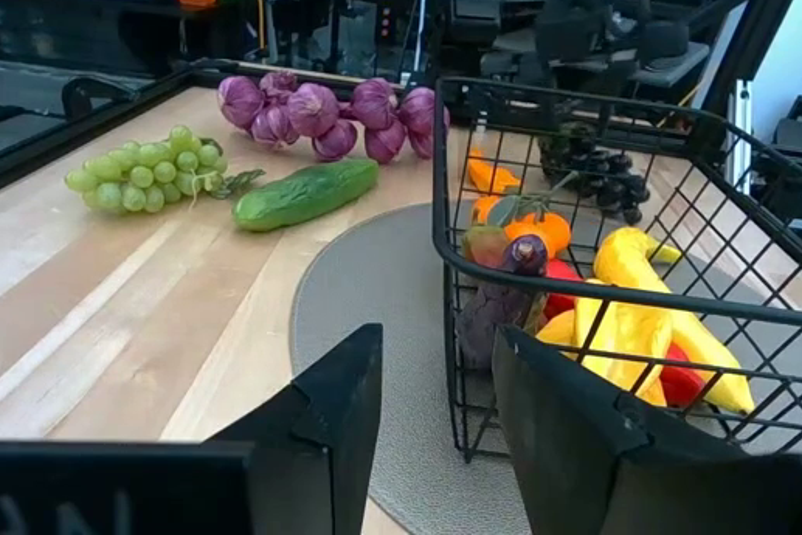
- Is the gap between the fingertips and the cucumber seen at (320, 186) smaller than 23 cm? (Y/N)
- N
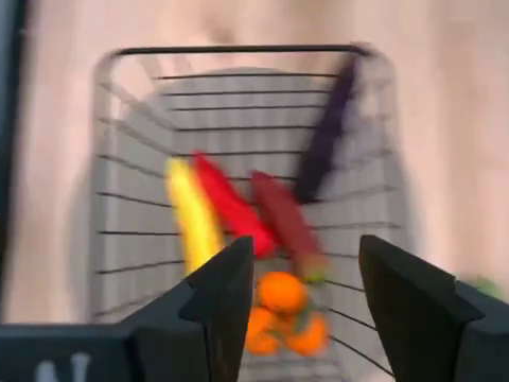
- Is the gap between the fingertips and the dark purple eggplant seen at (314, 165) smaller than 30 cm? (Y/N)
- Y
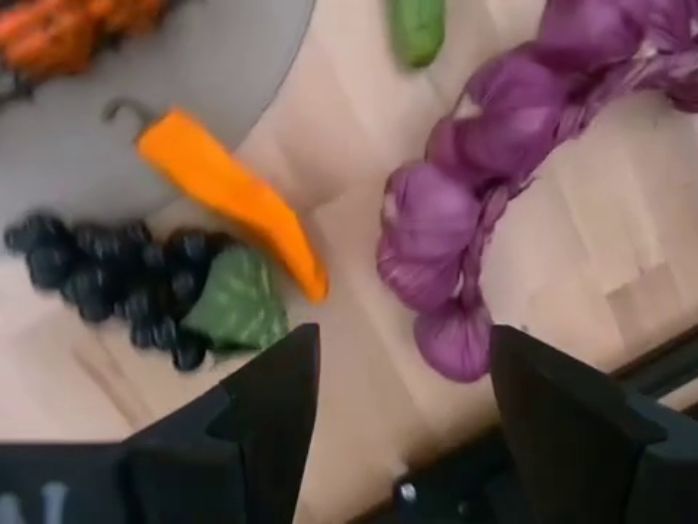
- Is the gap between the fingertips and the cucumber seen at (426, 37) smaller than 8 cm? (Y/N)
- N
